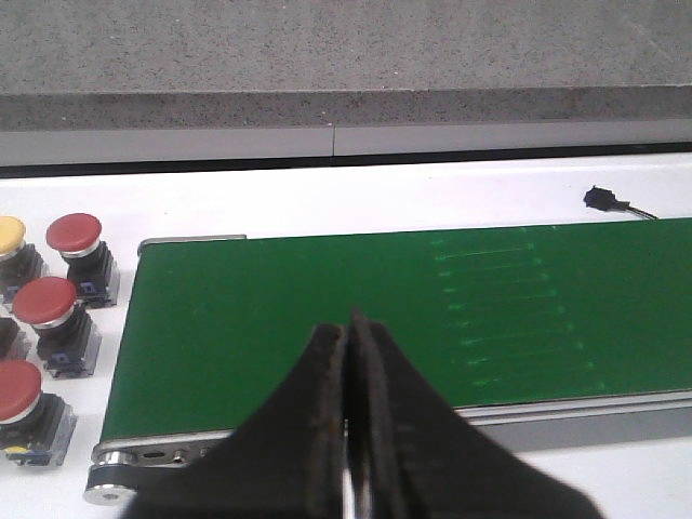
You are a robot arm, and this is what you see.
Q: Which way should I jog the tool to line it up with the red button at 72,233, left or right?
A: left
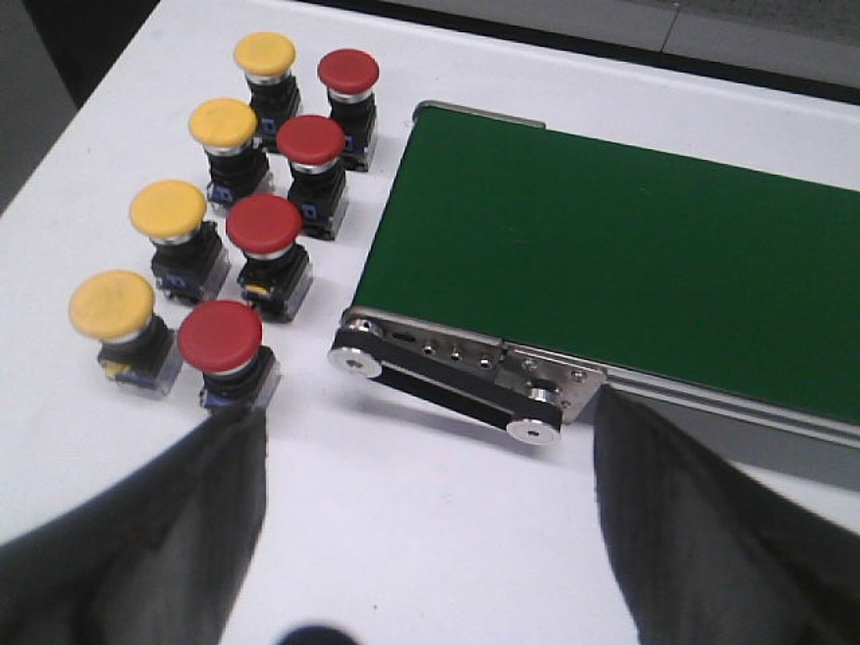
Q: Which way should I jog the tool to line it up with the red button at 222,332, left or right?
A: left
